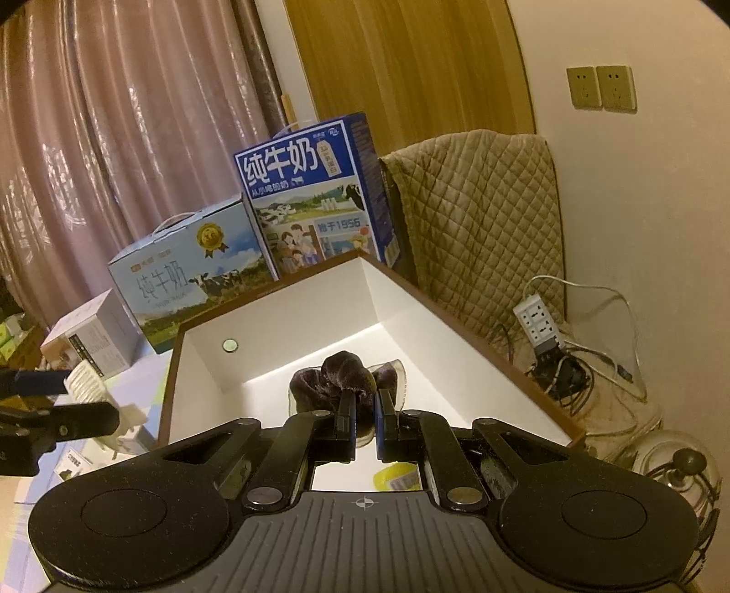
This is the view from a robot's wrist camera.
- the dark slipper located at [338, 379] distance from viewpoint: 13.7 cm
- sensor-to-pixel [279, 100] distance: 115.1 cm
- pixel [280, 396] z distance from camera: 40.2 cm
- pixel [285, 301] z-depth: 41.2 cm
